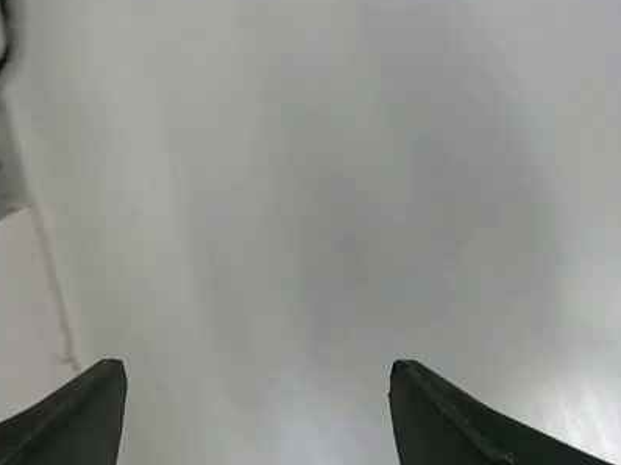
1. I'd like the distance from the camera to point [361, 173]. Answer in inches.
15.5 inches
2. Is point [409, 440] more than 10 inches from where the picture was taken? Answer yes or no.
no
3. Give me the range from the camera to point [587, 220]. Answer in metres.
0.352 metres
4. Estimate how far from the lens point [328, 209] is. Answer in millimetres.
398 millimetres
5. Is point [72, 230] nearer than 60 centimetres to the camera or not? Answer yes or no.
yes
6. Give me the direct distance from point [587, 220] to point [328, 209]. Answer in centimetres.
15.0 centimetres
